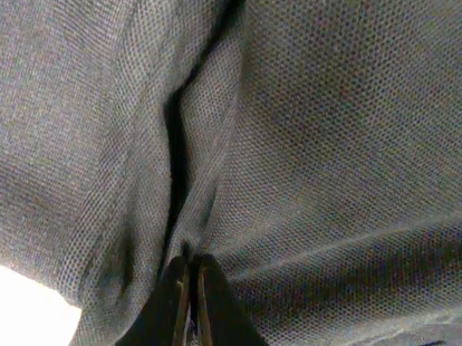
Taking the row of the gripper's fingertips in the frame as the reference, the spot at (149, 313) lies below it.
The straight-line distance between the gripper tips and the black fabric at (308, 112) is 5.1 cm.
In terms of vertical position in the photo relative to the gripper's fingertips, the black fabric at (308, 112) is further up.
